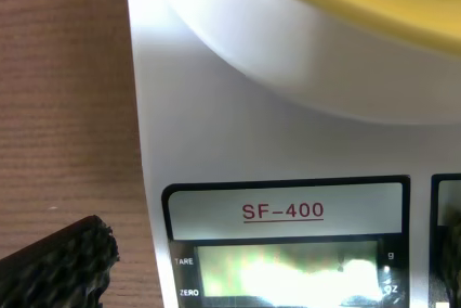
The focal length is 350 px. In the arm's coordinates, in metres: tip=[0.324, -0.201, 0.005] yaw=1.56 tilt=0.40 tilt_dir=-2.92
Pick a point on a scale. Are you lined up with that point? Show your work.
Scale: pixel (346, 183)
Spot straight below the gripper: (280, 239)
Error right in the picture ~ 0.017 m
Error up in the picture ~ 0.016 m
Picture right, in the arm's axes = (cos(yaw), sin(yaw)) = (cos(1.56), sin(1.56)) = (0.011, 1.000)
Picture up, in the arm's axes = (-sin(yaw), cos(yaw)) = (-1.000, 0.011)
Move = error right * picture right + error up * picture up = 0.017 * (0.011, 1.000) + 0.016 * (-1.000, 0.011) = (-0.016, 0.017) m
Goal = tip + move = (0.324, -0.201) + (-0.016, 0.017) = (0.308, -0.184) m
Distance to move = sqrt((-0.016)**2 + 0.017**2) = 0.023 m
Lined up (within 0.02 m)? 0.023 >= 0.02, so no
